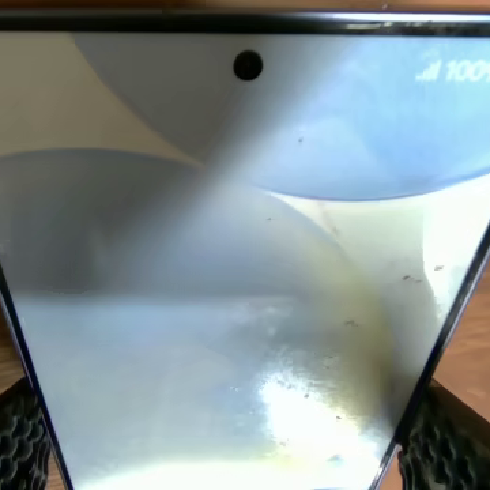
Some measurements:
**Question:** Horizontal and vertical move so the jaws point at the phone located at (242, 174), in centimeters?
**Answer:** right by 0.6 and up by 5.3

**Question:** Checking: how far is the phone located at (242, 174) from my camera right now, in centimeters? Just the number.
**Answer:** 6.3

